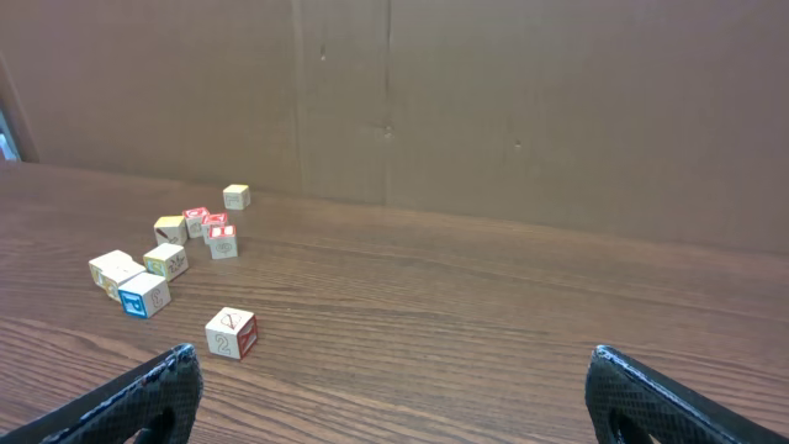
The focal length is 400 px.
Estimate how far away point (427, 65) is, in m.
0.55
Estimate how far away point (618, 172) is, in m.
0.54
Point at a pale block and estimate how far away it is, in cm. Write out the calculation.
Location: (231, 328)
Endpoints: (206, 333), (257, 333)
Apparent span = 257 − 206 = 51 px
Physical span ≈ 4.1 cm
Depth = focal length × physical span ÷ apparent span = 400 × 4.1 ÷ 51 = 32.2 cm
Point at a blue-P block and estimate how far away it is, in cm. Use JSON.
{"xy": [132, 301], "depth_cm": 38.1}
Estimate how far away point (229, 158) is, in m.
0.70
